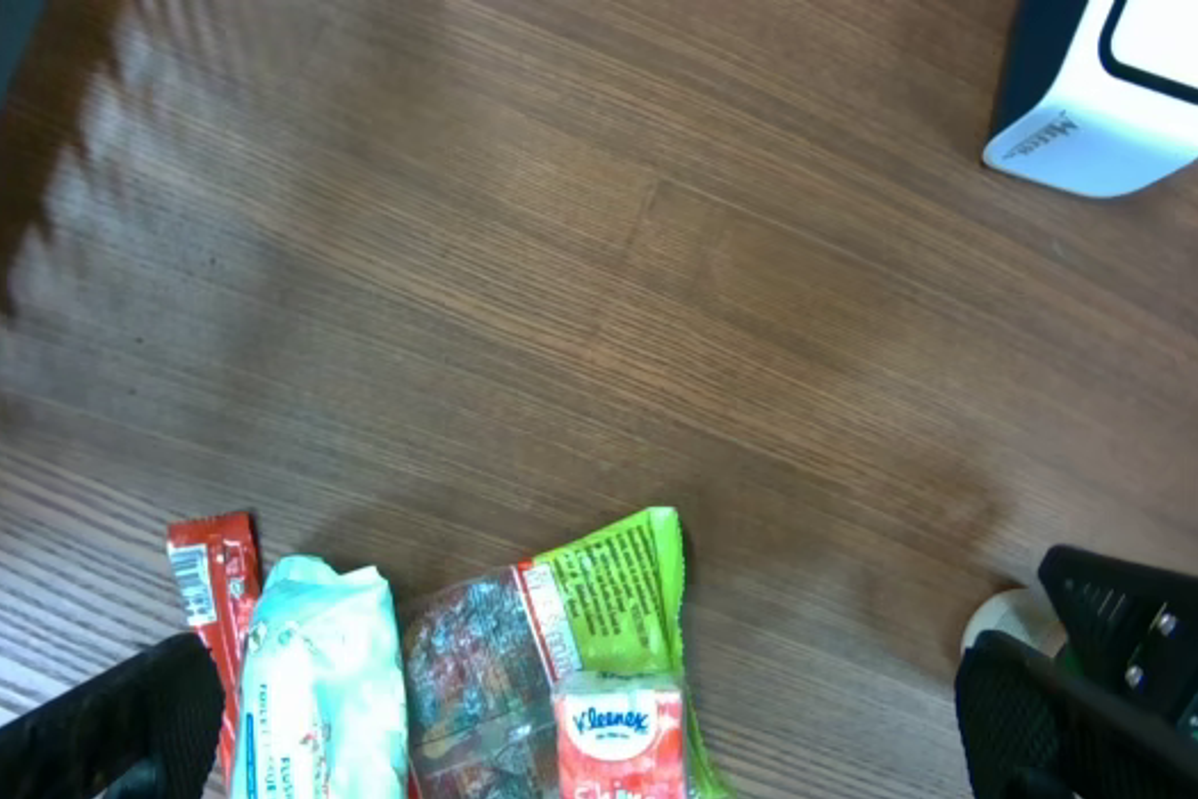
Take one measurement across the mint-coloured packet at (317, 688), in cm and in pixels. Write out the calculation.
Physical size ≈ 5.9 cm
Opposite edges: (240, 688), (405, 688)
Size in pixels = 405 − 240 = 165 px
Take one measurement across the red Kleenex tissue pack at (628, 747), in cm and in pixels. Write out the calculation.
Physical size ≈ 4.8 cm
Opposite edges: (557, 747), (683, 747)
Size in pixels = 683 − 557 = 126 px
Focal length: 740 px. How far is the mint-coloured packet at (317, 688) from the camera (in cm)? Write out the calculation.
Distance from the camera = focal length × physical size ÷ size in pixels = 740 × 5.9 ÷ 165 = 26.5 cm
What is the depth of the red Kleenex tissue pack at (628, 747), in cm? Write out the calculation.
Distance from the camera = focal length × physical size ÷ size in pixels = 740 × 4.8 ÷ 126 = 28.2 cm
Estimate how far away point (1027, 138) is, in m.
0.353
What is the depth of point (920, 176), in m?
0.377
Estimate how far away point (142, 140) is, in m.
0.311
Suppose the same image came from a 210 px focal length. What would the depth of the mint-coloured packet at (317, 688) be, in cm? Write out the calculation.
Distance from the camera = focal length × physical size ÷ size in pixels = 210 × 5.9 ÷ 165 = 7.5 cm
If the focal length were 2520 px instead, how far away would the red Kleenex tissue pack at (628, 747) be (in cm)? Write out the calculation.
Distance from the camera = focal length × physical size ÷ size in pixels = 2520 × 4.8 ÷ 126 = 96.0 cm
